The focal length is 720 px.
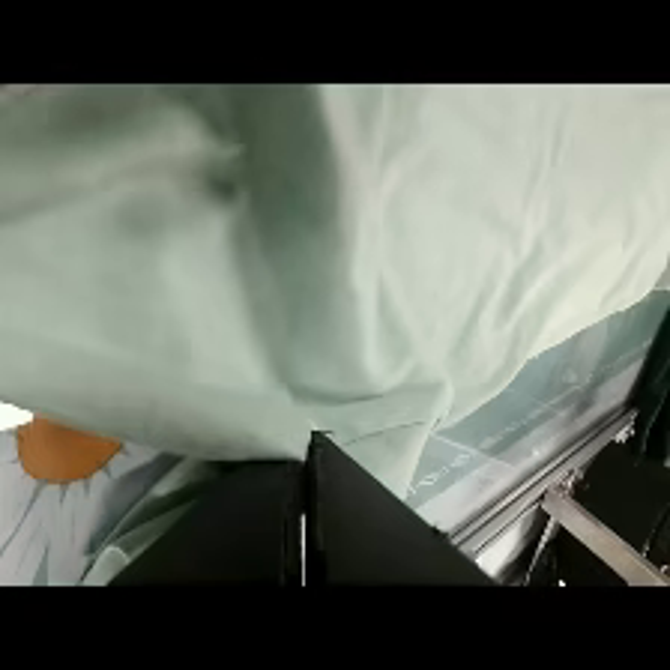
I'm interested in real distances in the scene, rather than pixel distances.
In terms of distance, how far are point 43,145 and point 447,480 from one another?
0.33 meters

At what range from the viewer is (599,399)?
623 millimetres

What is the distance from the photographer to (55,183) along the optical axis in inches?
6.45

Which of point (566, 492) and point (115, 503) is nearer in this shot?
point (115, 503)

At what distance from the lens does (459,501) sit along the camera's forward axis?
462mm

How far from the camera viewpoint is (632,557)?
20.94 inches

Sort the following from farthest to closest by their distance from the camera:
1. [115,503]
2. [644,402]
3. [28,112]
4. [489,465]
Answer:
[644,402], [489,465], [115,503], [28,112]

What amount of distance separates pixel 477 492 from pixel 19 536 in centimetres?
34.5

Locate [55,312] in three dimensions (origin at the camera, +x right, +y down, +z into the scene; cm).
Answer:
(-6.2, -0.8, 17.2)

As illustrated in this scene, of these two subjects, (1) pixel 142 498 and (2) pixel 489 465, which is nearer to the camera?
(1) pixel 142 498

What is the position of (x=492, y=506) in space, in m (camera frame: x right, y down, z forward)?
(0.130, 0.116, 0.521)

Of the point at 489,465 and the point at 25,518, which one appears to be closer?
the point at 25,518

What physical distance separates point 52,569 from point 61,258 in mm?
98

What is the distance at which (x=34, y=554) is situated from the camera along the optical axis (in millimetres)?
205

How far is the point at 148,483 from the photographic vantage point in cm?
22.8

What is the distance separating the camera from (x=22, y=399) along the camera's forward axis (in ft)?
0.58

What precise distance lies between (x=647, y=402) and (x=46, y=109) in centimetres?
67.9

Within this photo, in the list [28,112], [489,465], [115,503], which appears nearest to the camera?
[28,112]

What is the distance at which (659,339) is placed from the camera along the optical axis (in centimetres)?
69.4

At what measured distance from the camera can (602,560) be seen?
21.58 inches

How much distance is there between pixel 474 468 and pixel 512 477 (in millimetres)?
86

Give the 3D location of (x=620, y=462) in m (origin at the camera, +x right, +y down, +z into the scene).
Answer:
(0.268, 0.101, 0.624)

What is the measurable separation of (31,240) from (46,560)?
0.10m
